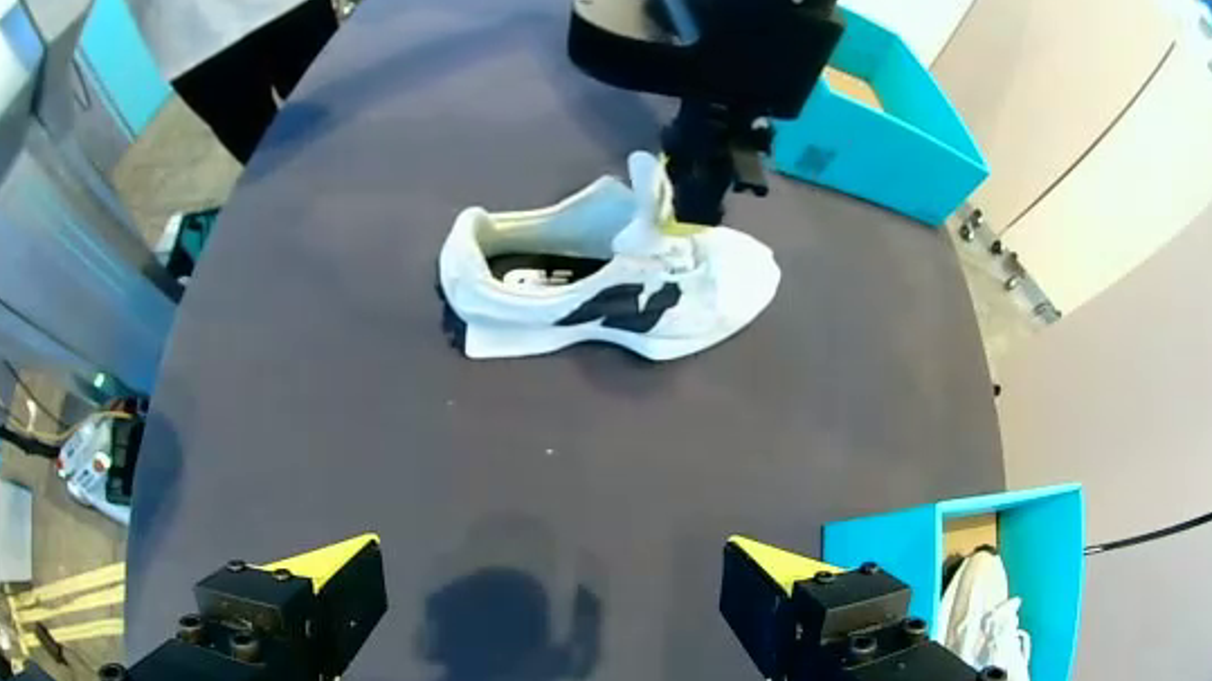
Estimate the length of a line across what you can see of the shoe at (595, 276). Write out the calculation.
Physical span ≈ 26.2 cm
Edges: (445, 327), (733, 230)
Span in the image = √((733 - 445)² + (327 - 230)²) = 304 px
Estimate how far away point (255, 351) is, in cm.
37.3
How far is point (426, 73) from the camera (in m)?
0.52
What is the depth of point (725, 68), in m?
0.16
